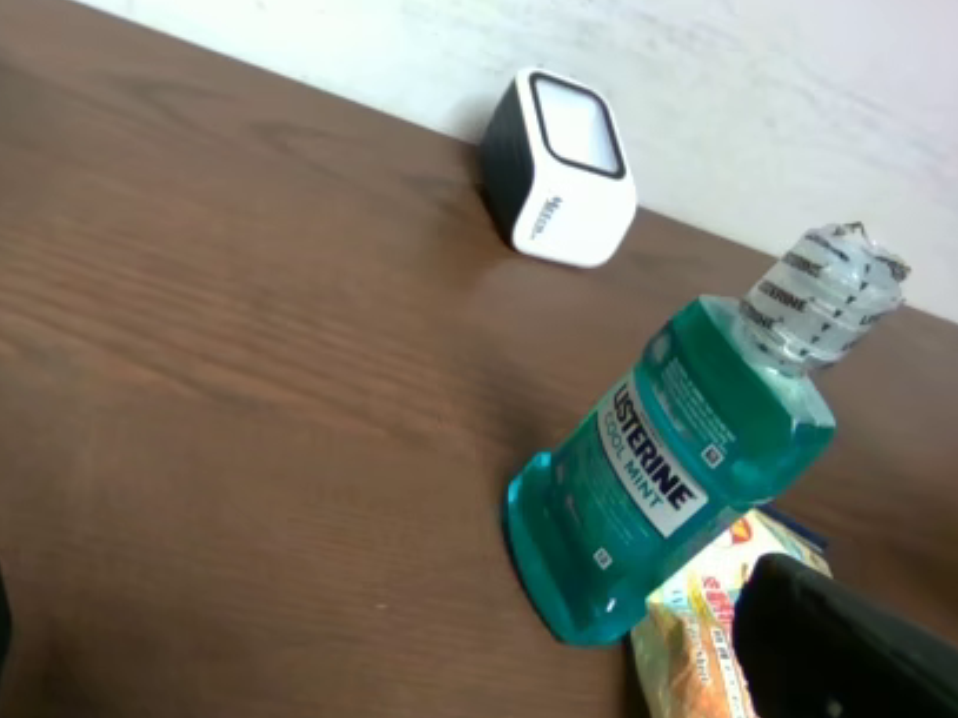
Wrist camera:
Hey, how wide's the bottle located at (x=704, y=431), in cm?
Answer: Roughly 6.1 cm
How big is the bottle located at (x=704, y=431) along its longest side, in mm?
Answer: Roughly 177 mm
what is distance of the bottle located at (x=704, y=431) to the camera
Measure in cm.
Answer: Roughly 24.4 cm
